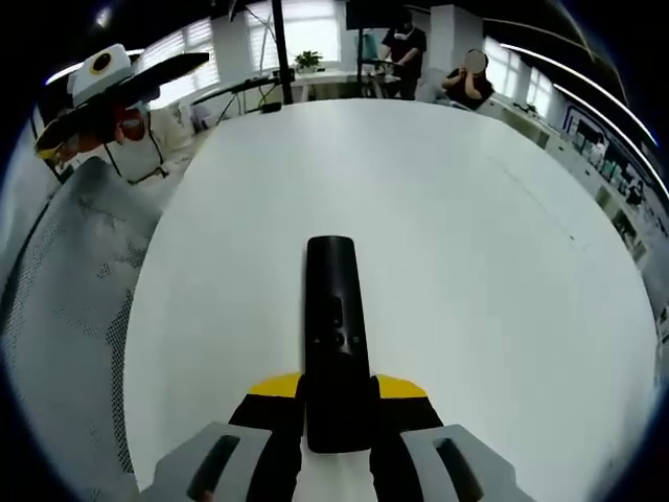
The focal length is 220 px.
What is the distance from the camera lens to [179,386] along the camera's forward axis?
0.117m

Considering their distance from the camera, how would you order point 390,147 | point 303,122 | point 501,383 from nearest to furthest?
point 501,383, point 390,147, point 303,122

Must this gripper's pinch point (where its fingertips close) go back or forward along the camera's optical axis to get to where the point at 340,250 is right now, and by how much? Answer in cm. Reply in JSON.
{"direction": "forward", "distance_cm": 2.8}

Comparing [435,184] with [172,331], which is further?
[435,184]

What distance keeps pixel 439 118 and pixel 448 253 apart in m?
0.522

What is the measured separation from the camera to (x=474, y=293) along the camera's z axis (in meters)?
0.157

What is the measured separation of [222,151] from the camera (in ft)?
1.136

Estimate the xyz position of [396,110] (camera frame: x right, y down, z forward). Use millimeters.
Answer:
(168, -432, 477)

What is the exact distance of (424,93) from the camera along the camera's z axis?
125.9 cm

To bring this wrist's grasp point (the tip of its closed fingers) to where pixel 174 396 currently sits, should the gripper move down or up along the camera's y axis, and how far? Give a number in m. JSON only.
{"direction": "down", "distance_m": 0.043}

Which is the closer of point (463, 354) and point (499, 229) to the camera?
point (463, 354)

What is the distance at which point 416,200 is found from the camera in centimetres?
22.7

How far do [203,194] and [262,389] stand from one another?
0.279 m

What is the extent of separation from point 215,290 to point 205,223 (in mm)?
99

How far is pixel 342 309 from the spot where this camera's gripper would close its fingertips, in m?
0.032

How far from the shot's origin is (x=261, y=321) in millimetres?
151

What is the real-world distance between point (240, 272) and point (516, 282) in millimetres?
257

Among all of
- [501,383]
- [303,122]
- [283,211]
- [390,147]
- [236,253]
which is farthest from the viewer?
[303,122]

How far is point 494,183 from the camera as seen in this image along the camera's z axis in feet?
0.856

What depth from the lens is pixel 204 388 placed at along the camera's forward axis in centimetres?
11.9

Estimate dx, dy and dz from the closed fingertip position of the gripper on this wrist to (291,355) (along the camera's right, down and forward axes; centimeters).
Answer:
(-4.1, 0.3, 1.0)

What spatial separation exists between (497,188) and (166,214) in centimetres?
48.4

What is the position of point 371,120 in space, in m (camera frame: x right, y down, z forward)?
(0.079, -0.324, 0.404)

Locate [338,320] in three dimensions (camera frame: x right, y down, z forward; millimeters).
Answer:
(1, 31, 126)

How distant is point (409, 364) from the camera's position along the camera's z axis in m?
0.130

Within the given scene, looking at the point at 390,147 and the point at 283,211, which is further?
the point at 390,147

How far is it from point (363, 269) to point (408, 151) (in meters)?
0.247
